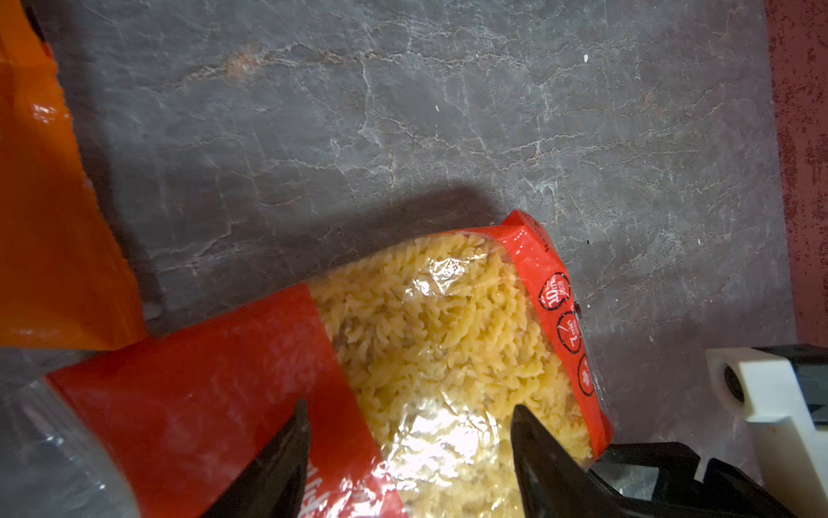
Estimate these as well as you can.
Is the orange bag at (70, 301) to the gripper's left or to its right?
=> left
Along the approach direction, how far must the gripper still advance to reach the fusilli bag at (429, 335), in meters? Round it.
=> about 0.04m
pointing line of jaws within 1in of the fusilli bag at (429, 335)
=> yes
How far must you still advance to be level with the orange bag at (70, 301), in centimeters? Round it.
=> about 2cm
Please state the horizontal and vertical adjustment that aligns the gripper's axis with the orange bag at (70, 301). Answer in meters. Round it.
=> 0.11m left / 0.03m up
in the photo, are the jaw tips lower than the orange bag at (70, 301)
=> yes
